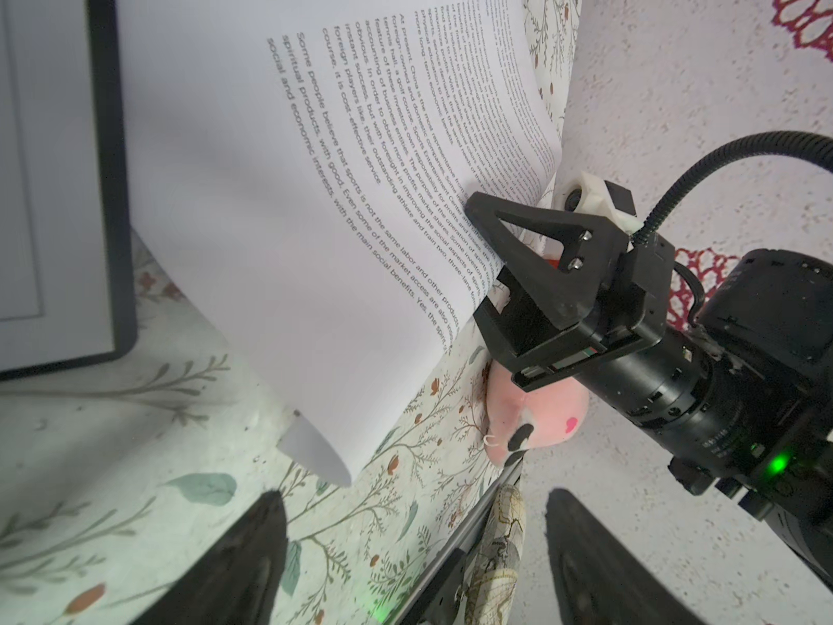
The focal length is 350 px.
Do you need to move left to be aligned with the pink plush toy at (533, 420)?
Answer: No.
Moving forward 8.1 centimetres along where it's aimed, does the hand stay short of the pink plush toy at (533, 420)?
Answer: Yes.
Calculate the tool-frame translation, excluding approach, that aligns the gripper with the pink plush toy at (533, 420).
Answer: Right 9.3 centimetres, down 10.9 centimetres.
